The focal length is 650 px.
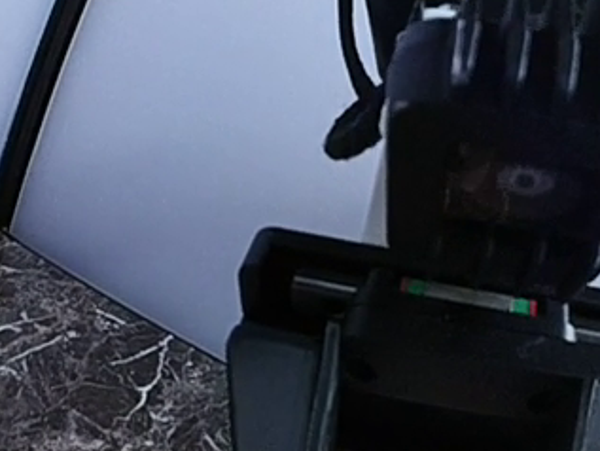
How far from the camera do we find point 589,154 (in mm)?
79

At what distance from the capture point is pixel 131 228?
2.716 ft

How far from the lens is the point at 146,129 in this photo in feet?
2.62

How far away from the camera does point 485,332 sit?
0.13 metres

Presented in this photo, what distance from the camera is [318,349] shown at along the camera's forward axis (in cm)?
12.5

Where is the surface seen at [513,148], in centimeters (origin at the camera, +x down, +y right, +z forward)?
(-1.0, 2.8, 8.3)

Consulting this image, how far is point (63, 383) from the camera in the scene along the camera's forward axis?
58.2 centimetres

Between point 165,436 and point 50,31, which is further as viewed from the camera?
point 50,31

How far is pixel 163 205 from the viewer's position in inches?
31.89

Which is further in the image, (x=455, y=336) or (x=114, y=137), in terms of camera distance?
(x=114, y=137)

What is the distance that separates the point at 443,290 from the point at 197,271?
70.1cm

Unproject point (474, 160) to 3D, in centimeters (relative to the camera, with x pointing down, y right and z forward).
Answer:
(-0.9, 2.4, 8.9)

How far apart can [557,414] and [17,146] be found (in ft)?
2.74

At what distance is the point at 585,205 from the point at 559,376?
1.70 inches

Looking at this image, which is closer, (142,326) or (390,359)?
(390,359)

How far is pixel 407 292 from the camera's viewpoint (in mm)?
135

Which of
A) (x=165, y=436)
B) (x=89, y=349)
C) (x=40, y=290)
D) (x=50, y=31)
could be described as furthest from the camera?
(x=50, y=31)

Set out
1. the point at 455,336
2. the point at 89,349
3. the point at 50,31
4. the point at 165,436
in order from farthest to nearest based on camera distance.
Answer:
the point at 50,31 > the point at 89,349 > the point at 165,436 > the point at 455,336

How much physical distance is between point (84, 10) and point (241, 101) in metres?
0.25

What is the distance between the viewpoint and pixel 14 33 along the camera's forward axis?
719 millimetres

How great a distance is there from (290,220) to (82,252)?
30.0 centimetres

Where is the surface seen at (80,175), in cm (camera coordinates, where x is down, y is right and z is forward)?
(-6.7, -29.3, 83.3)

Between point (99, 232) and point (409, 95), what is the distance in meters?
0.81
